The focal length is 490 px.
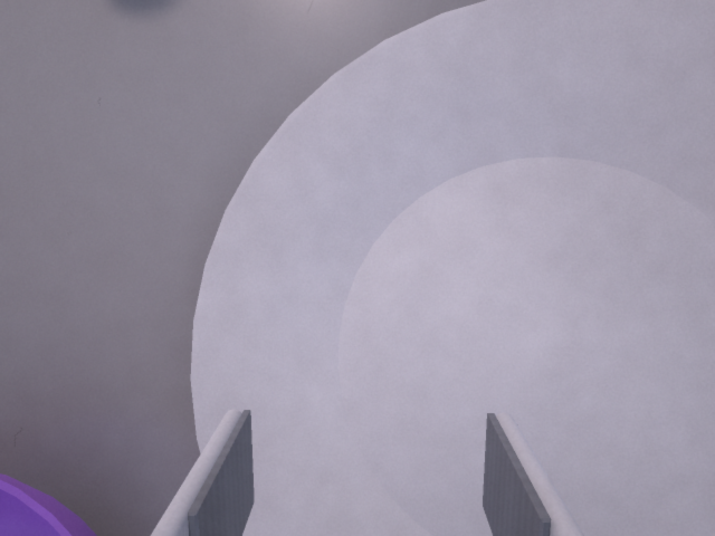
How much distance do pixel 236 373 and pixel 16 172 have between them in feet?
0.525

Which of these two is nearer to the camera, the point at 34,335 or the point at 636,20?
the point at 636,20

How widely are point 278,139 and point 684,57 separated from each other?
0.140 meters

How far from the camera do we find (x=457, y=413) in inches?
7.02

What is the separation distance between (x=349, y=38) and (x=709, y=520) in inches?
8.55

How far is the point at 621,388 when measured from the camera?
166 mm

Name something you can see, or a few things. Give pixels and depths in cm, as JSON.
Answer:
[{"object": "plate", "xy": [479, 276], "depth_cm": 18.1}]

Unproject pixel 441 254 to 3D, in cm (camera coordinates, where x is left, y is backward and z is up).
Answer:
(-3.2, -18.5, 0.5)

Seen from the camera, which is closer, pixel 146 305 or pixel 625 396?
pixel 625 396

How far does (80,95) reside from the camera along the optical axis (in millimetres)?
238

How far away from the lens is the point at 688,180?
0.543ft

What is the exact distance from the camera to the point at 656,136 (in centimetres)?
16.7

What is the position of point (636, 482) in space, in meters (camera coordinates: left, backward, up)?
(-0.092, -0.163, -0.071)

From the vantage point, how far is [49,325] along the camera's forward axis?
230 millimetres

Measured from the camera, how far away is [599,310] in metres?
0.170

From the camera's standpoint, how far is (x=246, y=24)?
219 millimetres
